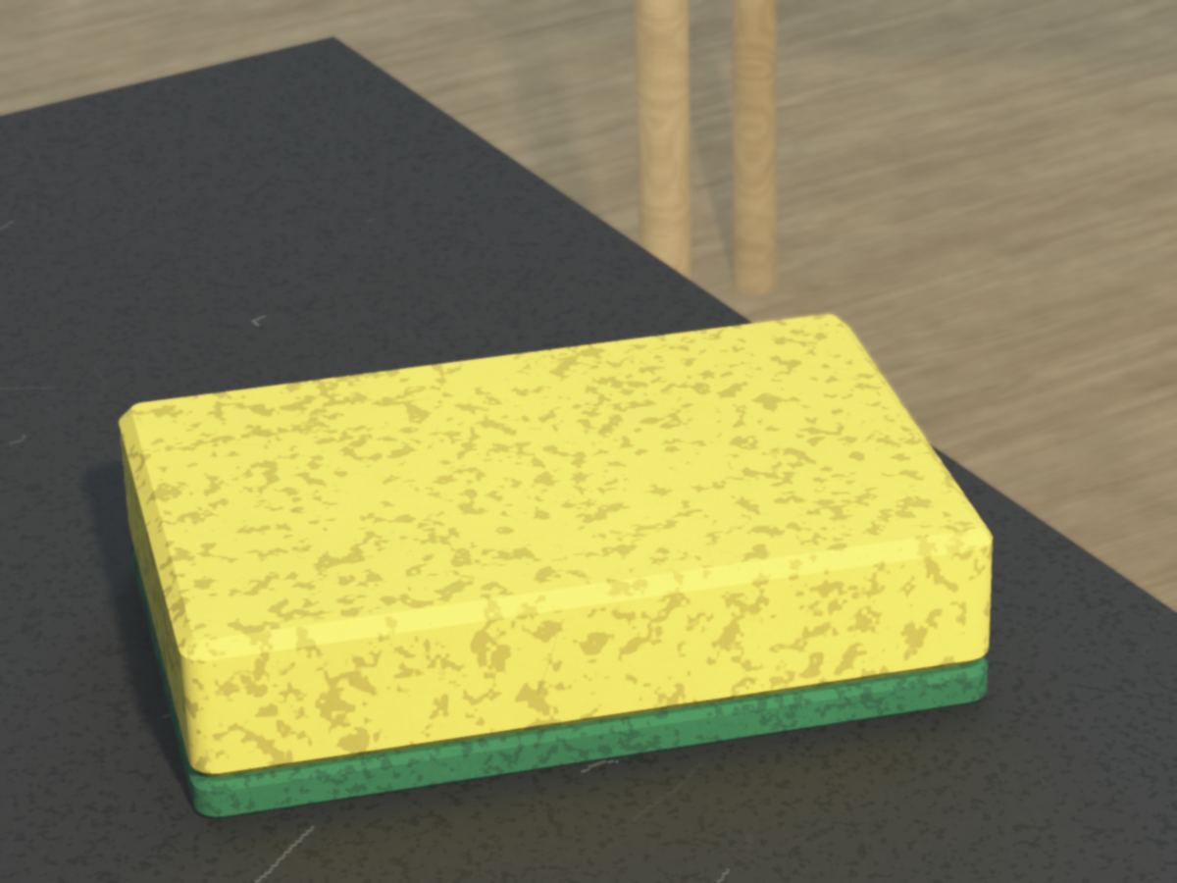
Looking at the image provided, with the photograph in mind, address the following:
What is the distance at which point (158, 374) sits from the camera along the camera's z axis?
60.0cm

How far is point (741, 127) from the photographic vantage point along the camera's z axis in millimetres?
2277

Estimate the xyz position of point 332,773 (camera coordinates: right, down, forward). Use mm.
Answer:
(-35, 45, 483)

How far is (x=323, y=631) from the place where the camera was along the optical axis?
0.474m

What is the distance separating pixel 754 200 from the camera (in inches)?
90.46

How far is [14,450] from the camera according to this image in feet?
1.894

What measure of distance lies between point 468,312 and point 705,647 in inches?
5.68

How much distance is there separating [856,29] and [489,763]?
228.1 centimetres

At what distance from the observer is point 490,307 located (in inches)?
24.38

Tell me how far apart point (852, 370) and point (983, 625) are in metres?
0.054

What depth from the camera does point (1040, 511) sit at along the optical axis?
81.47 inches

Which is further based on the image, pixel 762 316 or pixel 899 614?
pixel 762 316

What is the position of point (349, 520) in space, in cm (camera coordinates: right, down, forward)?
(-3.3, 1.1, 49.8)

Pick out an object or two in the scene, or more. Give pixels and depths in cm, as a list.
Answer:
- sponge (545, 562): 48.7 cm

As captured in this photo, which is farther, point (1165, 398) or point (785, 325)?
point (1165, 398)

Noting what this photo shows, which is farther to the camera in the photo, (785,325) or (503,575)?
(785,325)

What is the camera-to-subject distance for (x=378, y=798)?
1.597 feet

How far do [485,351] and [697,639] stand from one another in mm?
129
